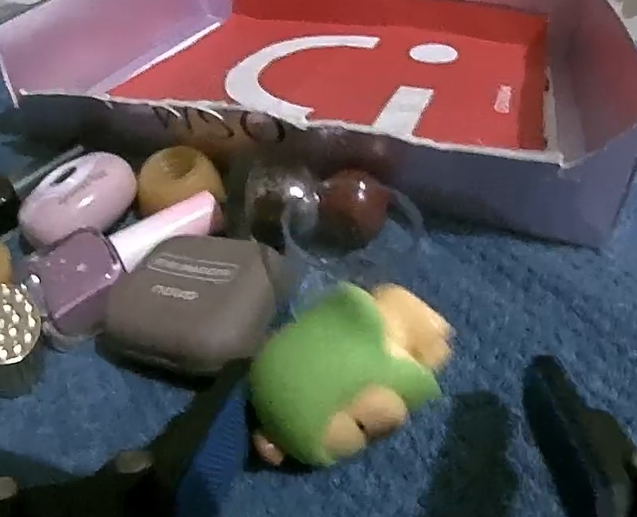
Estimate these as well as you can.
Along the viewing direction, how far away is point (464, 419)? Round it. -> 0.12 meters
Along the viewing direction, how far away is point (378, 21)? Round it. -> 0.34 meters
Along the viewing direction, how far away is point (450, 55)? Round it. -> 0.30 meters
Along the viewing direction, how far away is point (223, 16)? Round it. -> 0.39 meters
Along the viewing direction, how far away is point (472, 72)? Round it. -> 0.28 meters
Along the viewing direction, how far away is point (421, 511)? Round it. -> 0.11 meters
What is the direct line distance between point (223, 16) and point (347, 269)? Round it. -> 0.32 meters
